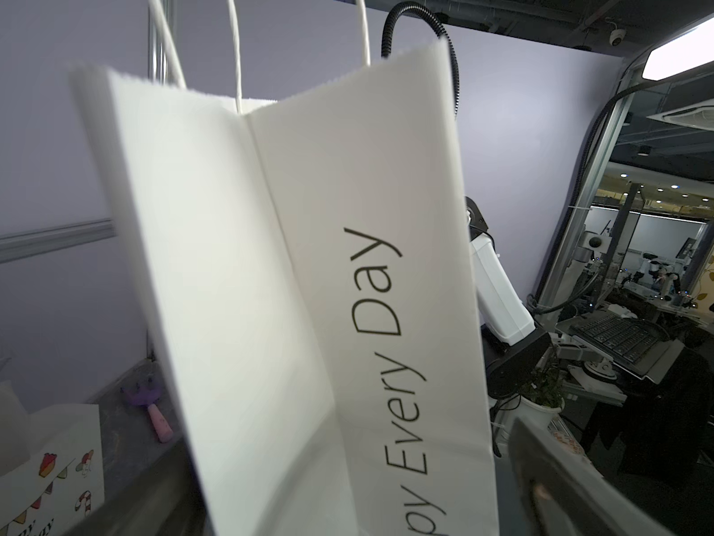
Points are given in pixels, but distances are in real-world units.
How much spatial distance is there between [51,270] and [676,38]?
1166 mm

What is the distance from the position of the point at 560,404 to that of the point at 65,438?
1.043 metres

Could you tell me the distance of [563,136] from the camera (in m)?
0.664

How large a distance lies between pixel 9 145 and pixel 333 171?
0.701m

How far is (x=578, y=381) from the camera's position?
1.173 m

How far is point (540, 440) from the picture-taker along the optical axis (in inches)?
3.13

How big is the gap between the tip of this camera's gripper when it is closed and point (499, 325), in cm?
38.9

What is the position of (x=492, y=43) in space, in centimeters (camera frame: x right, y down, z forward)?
(29.0, -45.0, 63.5)

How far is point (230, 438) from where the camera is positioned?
0.236 feet

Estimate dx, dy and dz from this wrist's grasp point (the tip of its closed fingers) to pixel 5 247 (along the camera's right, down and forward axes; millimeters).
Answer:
(-573, -81, 392)

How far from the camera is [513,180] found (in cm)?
70.0

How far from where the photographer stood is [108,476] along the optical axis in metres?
0.572

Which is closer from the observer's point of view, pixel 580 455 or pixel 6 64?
pixel 6 64

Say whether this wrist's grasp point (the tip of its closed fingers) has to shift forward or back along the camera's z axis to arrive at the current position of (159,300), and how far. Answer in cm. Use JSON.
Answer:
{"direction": "back", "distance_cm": 3.8}

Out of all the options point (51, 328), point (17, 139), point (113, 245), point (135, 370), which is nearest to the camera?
point (17, 139)

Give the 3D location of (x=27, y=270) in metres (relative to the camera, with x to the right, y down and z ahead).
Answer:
(-0.596, 0.004, 0.543)

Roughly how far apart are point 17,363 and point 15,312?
0.312ft

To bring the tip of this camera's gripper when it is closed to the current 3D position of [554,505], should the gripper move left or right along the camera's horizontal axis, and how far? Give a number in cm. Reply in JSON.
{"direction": "right", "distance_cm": 4.9}

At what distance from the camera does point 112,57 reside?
1.993 ft

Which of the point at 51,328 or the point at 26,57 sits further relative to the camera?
the point at 51,328

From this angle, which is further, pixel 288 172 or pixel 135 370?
pixel 135 370

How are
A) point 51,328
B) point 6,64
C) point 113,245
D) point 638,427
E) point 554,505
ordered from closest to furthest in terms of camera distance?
point 554,505 < point 6,64 < point 51,328 < point 113,245 < point 638,427

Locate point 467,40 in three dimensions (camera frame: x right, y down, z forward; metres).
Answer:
(0.236, -0.458, 0.639)

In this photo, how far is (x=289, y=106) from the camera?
0.073m

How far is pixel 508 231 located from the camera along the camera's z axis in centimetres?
73.1

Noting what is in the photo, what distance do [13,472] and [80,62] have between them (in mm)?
627

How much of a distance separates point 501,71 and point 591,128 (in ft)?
0.752
